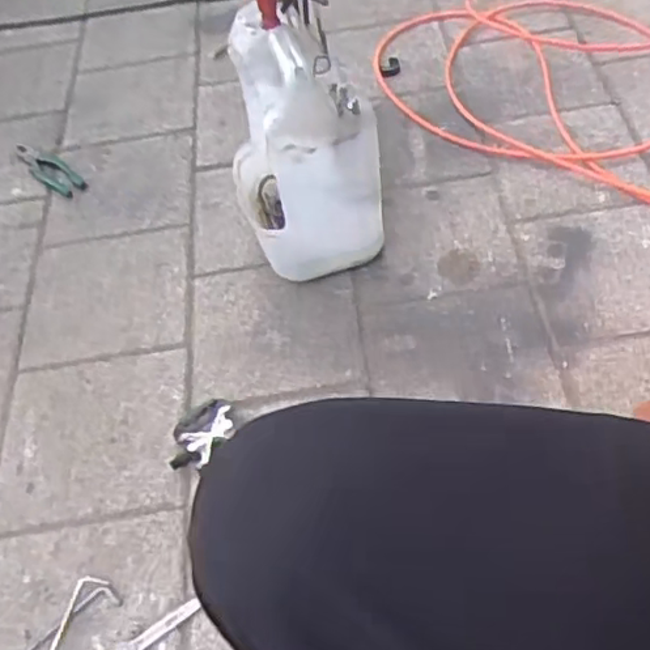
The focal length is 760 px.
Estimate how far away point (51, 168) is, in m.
1.324
